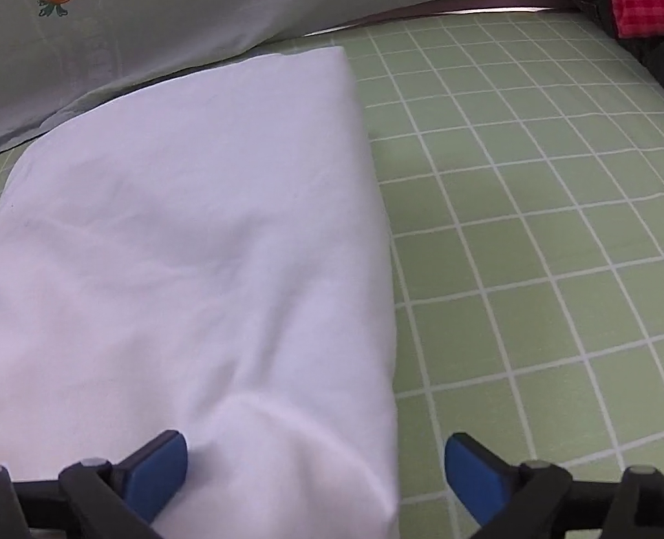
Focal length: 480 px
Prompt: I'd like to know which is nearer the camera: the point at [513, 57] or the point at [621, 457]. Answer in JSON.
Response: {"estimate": "point at [621, 457]"}

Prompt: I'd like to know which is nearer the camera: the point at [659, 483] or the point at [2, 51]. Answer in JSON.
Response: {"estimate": "point at [659, 483]"}

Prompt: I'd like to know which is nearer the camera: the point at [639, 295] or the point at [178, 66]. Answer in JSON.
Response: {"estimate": "point at [639, 295]"}

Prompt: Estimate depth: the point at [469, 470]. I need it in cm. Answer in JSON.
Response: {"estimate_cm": 10.4}

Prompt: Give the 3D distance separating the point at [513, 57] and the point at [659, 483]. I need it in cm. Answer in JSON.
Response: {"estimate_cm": 39.4}

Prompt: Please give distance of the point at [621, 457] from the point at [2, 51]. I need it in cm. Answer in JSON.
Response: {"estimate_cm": 61.3}

